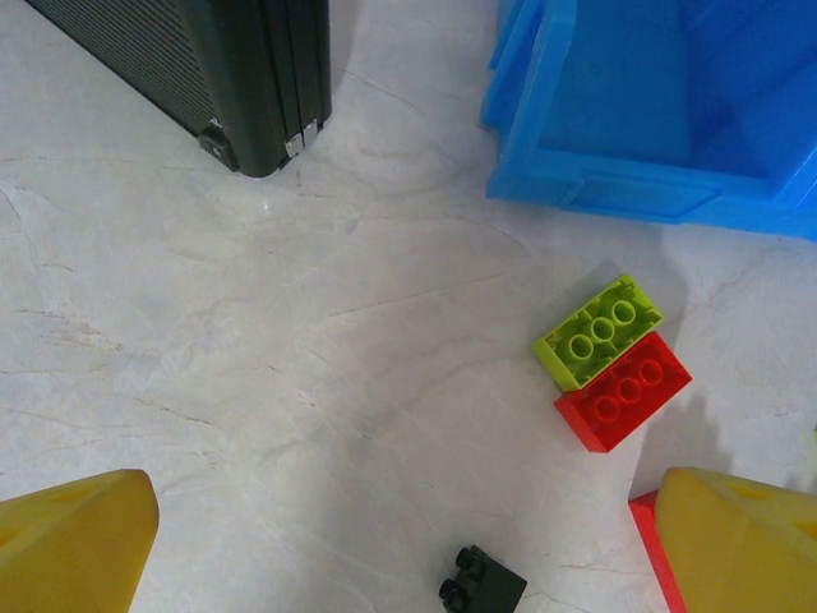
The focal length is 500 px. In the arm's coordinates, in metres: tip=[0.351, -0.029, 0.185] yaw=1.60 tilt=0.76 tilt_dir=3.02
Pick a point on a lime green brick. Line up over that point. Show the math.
Lime green brick: at (591, 339)
Where the gripper would land: (357, 473)
Gap right in the picture: about 0.119 m
Gap up in the picture: about 0.066 m
Picture right, in the arm's axes = (cos(yaw), sin(yaw)) = (cos(1.60), sin(1.60)) = (-0.029, 1.000)
Picture up, in the arm's axes = (-sin(yaw), cos(yaw)) = (-1.000, -0.029)
Move = gap right * picture right + gap up * picture up = 0.119 * (-0.029, 1.000) + 0.066 * (-1.000, -0.029) = (-0.069, 0.117) m
Goal = tip + move = (0.351, -0.029) + (-0.069, 0.117) = (0.282, 0.088) m
Length of the move = sqrt((-0.069)^2 + 0.117^2) = 0.136 m
Already lined up (within 0.02 m)? 0.136 >= 0.02, so no
